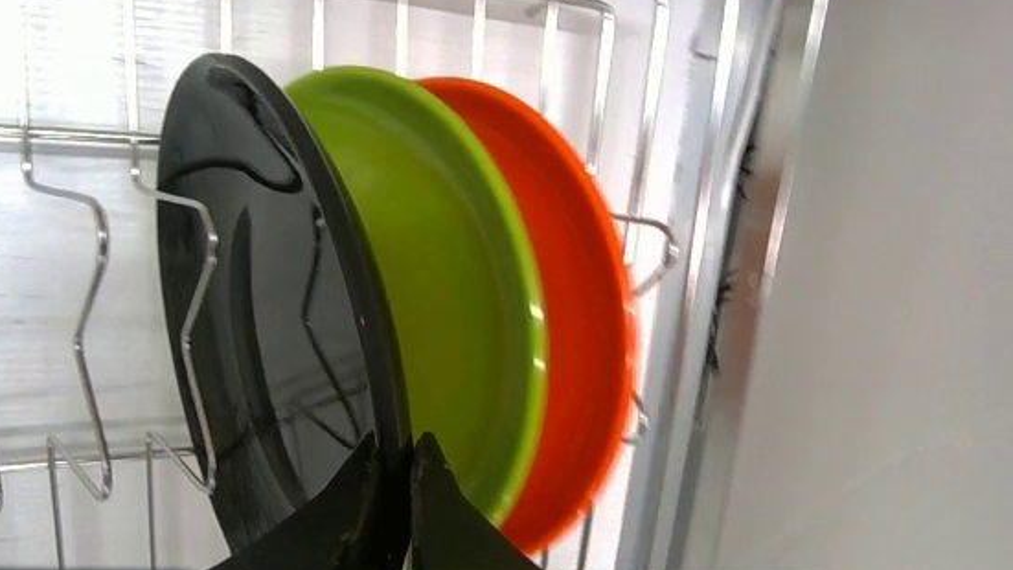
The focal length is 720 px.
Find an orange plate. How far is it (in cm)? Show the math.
Location: (563, 206)
Opposite edges: (509, 95), (586, 511)
Apparent size = √((586 - 509)² + (511 - 95)²) = 423 px
True size ≈ 11.1 cm
Distance from the camera = focal length · true size / apparent size = 720 · 11.1 / 423 = 18.9 cm
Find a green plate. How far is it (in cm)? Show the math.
Location: (440, 216)
Opposite edges: (372, 68), (525, 478)
Apparent size = √((525 - 372)² + (478 - 68)²) = 438 px
True size ≈ 11.1 cm
Distance from the camera = focal length · true size / apparent size = 720 · 11.1 / 438 = 18.2 cm
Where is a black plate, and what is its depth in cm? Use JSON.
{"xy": [296, 366], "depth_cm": 18.1}
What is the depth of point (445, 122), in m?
0.17
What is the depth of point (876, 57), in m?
0.36
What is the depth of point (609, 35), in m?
0.31
